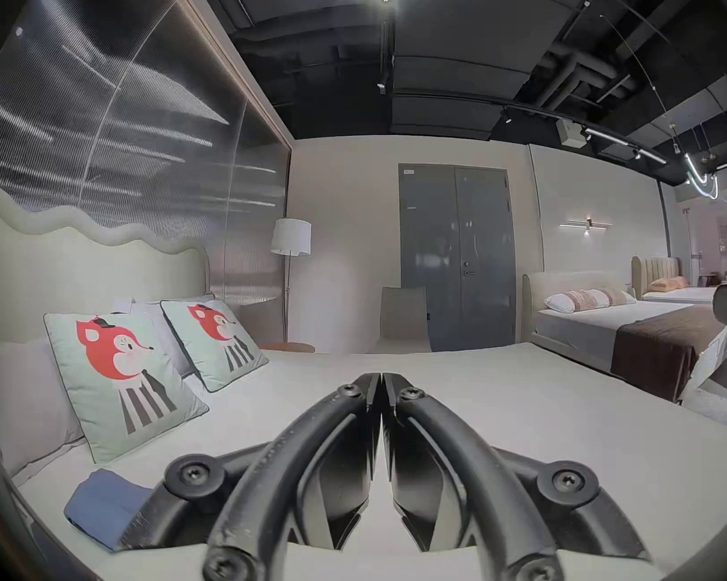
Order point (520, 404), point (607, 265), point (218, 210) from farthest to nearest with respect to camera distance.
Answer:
point (607, 265), point (218, 210), point (520, 404)

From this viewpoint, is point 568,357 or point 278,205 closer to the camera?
point 568,357

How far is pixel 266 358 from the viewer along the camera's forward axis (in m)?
1.174

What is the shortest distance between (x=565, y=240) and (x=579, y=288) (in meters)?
0.714

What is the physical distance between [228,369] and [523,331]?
10.286 ft

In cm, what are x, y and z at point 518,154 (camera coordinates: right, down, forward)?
(209.6, -184.4, 270.6)

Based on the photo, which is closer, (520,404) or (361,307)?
(520,404)

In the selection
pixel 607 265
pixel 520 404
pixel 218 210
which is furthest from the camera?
pixel 607 265

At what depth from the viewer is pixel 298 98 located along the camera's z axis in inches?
113.55

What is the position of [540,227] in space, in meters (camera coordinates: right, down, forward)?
(2.302, -0.797, 2.713)

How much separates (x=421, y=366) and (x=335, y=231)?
213.7 cm

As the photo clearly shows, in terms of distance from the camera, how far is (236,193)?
185.3 centimetres

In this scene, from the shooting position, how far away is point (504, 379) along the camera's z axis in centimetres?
85.1

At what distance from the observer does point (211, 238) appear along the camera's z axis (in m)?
1.579

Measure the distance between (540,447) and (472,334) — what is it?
261.6 cm

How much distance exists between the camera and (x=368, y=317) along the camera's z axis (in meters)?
2.893

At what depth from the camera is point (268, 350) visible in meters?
1.370

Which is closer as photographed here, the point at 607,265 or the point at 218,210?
the point at 218,210

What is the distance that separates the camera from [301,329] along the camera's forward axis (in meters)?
2.909

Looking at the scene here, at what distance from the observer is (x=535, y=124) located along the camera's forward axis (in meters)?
2.658

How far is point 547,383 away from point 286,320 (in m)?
2.698

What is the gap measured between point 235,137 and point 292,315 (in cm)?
196.5

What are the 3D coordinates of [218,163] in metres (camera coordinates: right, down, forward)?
(-1.102, -0.909, 1.552)
